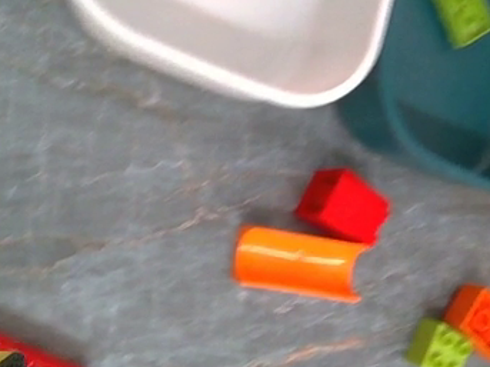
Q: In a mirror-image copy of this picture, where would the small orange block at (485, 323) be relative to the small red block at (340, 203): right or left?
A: left
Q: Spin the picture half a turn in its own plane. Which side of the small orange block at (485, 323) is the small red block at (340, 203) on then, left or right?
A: right
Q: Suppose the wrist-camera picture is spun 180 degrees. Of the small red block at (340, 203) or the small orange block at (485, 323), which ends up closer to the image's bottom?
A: the small red block
